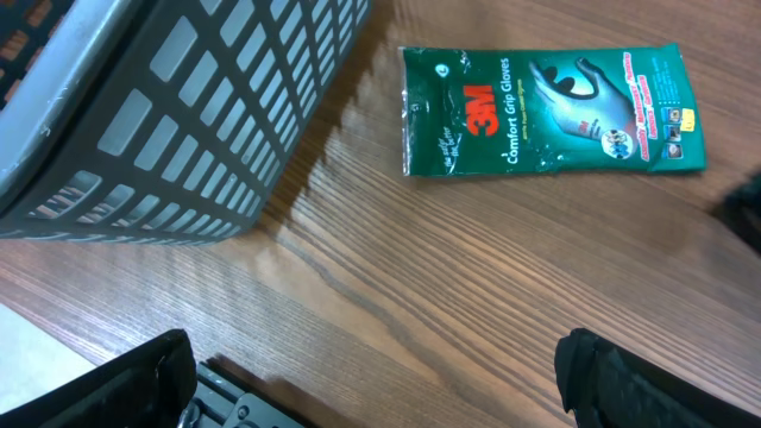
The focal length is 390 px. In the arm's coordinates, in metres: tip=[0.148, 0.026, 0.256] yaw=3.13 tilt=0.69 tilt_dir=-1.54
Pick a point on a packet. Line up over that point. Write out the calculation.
Packet: pixel (516, 112)
Where the gripper would land: (387, 319)
Error right in the picture ≈ 0.126 m
Error up in the picture ≈ 0.200 m
Picture right, in the arm's axes = (cos(yaw), sin(yaw)) = (cos(3.13), sin(3.13)) = (-1.000, 0.012)
Picture up, in the arm's axes = (-sin(yaw), cos(yaw)) = (-0.012, -1.000)
Move = error right × picture right + error up × picture up = 0.126 × (-1.000, 0.012) + 0.200 × (-0.012, -1.000) = (-0.128, -0.198) m
Goal = tip + move = (0.148, 0.026) + (-0.128, -0.198) = (0.020, -0.172) m
Distance to move = √((-0.128)² + (-0.198)²) = 0.236 m
Lined up already (within 0.02 m)? 0.236 ≥ 0.02, so no
